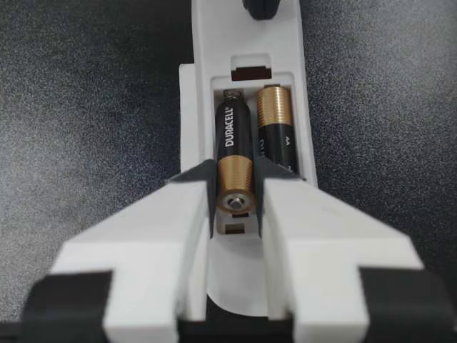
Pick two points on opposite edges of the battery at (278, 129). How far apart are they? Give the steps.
Real span: about 1.3 cm
Opposite edges: (258, 131), (293, 128)
Apparent span = sqrt((293 - 258)^2 + (131 - 128)^2) = 35 px
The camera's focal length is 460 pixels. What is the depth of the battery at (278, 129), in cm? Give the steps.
Distance from the camera = focal length * real span / apparent span = 460 * 1.3 / 35 = 17.1 cm
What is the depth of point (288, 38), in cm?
17.9
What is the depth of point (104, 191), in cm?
19.2
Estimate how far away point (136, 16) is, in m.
0.214
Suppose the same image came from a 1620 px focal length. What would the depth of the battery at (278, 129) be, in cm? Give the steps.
Distance from the camera = focal length * real span / apparent span = 1620 * 1.3 / 35 = 60.2 cm
